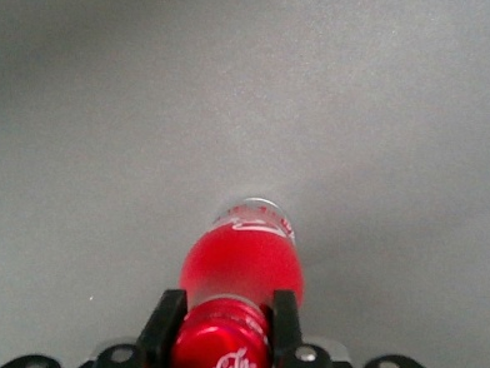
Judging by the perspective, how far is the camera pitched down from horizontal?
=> 83°
